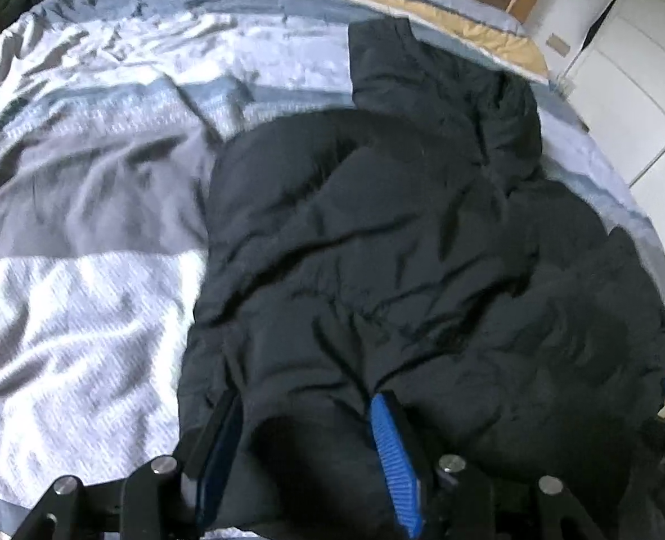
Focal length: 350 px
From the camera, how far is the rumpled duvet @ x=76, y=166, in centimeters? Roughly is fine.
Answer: 23cm
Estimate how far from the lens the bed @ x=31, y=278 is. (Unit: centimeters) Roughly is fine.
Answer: 17cm
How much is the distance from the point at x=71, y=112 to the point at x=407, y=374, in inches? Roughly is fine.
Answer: 16in
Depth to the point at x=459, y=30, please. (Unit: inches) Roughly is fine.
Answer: 38in
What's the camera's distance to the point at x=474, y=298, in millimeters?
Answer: 148mm
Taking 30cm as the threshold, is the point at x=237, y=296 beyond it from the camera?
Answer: no
